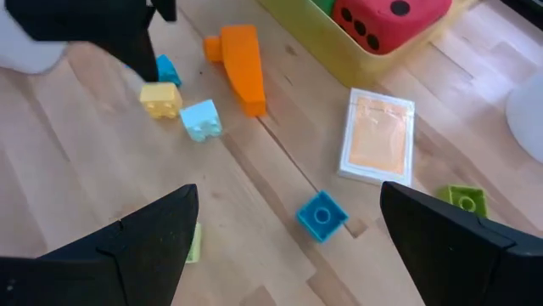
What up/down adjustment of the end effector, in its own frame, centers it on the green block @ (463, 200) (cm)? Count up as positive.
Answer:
-7.0
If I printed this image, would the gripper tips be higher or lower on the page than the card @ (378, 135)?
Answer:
lower
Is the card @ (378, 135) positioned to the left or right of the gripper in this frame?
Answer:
right
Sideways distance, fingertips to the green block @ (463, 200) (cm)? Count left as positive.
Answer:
-16.0
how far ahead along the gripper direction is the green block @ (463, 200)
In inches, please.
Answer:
4.5
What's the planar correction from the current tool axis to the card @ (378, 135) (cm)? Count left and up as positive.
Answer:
[-9.3, -2.3]
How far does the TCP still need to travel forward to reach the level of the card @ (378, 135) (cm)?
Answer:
15.6
